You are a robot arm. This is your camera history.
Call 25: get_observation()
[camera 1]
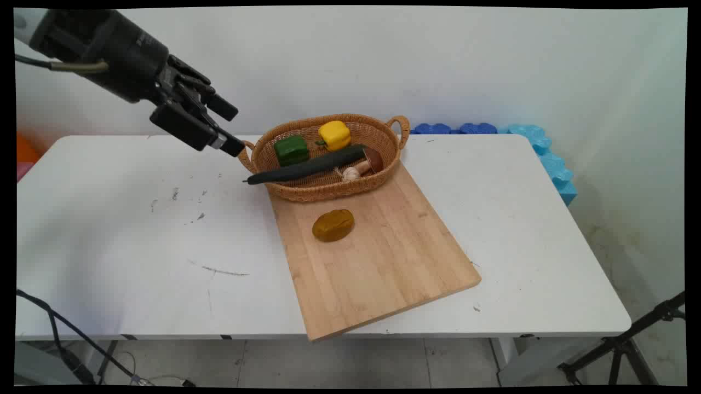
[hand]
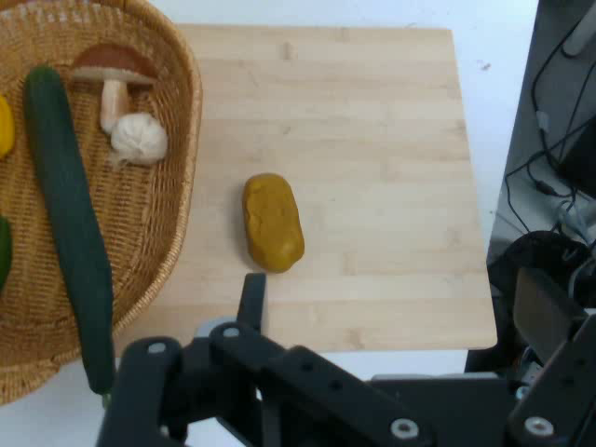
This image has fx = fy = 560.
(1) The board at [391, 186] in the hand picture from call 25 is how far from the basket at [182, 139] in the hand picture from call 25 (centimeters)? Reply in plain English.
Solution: About 21.0 centimeters, straight-line.
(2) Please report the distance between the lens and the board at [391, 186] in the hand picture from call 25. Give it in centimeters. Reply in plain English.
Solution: That's 56.9 centimeters.
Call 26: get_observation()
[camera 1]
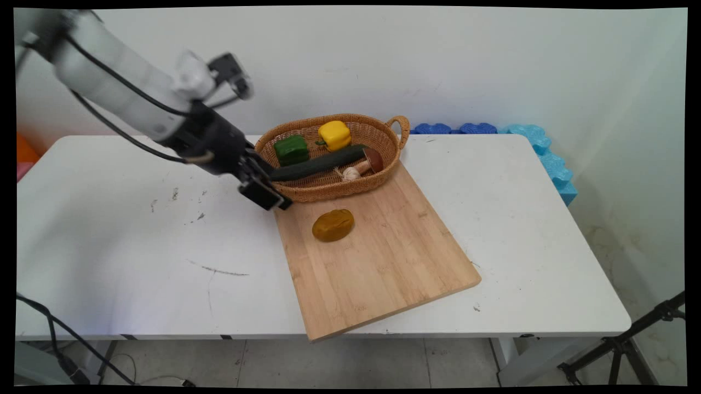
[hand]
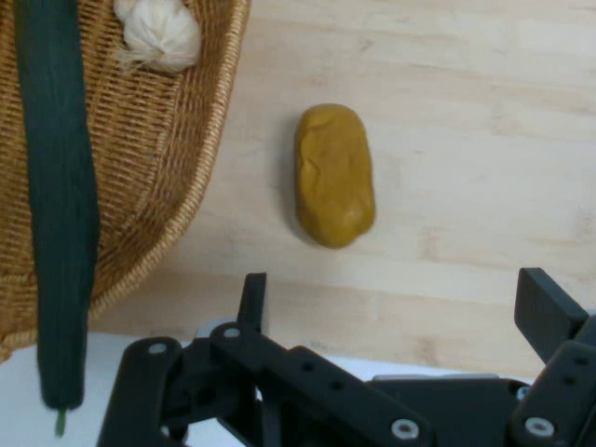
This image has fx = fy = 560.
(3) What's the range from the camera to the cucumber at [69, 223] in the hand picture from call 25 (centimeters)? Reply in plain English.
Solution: 45.9 centimeters.
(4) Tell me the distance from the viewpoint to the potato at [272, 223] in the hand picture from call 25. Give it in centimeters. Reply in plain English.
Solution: Looks like 49.3 centimeters.
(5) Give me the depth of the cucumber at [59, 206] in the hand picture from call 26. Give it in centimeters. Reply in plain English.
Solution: 30.6 centimeters.
